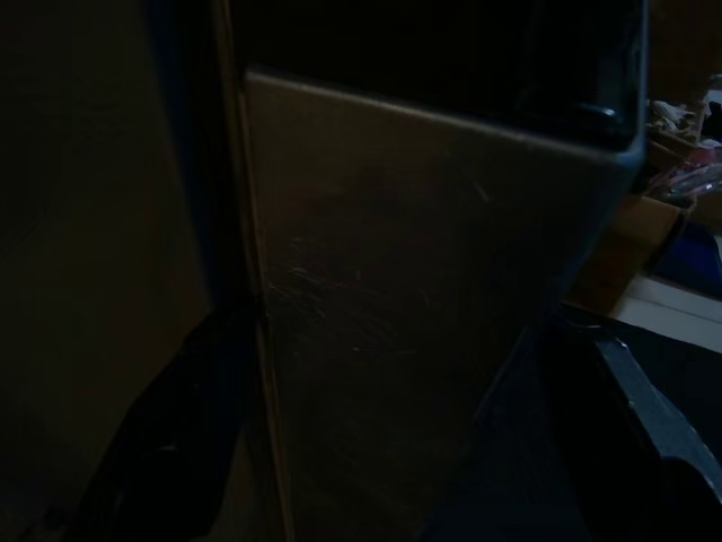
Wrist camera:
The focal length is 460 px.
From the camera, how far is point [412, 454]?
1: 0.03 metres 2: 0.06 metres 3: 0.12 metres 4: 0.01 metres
3: 0.12 metres

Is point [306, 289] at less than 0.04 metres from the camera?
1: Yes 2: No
2: No

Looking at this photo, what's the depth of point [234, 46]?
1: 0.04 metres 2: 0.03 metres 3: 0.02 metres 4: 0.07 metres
4: 0.07 metres

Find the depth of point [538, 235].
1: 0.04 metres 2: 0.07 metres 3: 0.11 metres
2: 0.07 metres

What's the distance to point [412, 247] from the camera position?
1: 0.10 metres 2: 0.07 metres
2: 0.07 metres

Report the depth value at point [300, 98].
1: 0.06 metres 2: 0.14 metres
1: 0.06 metres

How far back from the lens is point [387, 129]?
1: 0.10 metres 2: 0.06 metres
2: 0.06 metres

